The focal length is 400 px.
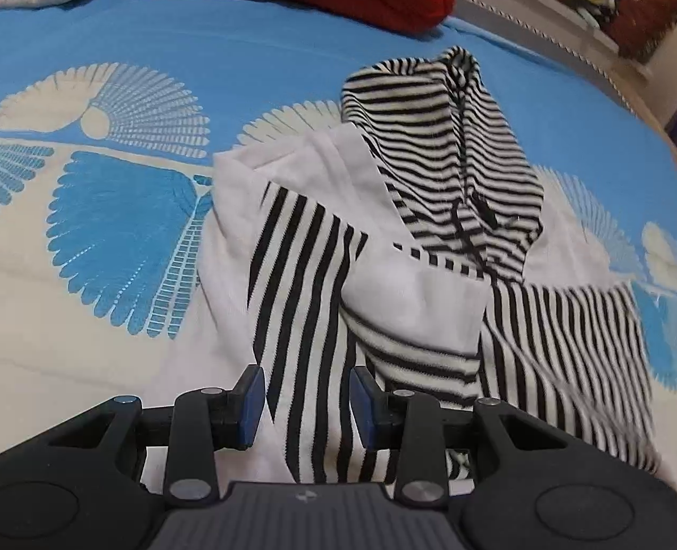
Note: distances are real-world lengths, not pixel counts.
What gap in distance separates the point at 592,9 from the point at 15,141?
1.617 metres

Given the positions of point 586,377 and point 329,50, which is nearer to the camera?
point 586,377

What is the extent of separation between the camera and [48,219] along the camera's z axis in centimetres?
25.8

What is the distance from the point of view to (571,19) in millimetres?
923

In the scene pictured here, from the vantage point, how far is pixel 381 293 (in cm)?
27.2

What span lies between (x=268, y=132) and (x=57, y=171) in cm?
21.1

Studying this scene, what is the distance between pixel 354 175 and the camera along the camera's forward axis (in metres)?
0.348

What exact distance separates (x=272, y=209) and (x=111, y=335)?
0.490 ft

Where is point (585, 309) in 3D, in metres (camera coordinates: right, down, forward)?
(0.267, 0.036, 0.365)

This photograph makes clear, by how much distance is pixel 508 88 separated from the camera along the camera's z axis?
618 millimetres

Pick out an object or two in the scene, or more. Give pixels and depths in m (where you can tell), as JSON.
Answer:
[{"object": "black-and-white striped hoodie", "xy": [310, 264], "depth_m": 0.290}, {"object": "blue patterned bedcover", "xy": [108, 85], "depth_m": 0.354}, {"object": "white cuff", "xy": [423, 297]}]

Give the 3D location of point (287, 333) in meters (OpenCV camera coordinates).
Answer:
(-0.033, 0.039, 0.260)

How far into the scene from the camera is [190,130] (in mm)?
349

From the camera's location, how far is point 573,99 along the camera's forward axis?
0.728 metres

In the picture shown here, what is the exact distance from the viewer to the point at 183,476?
0.199 ft

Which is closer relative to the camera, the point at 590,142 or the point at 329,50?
the point at 329,50

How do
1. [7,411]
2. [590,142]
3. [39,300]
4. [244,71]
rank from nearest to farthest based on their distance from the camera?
[7,411] → [39,300] → [244,71] → [590,142]

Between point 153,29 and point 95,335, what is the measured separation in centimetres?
45.0
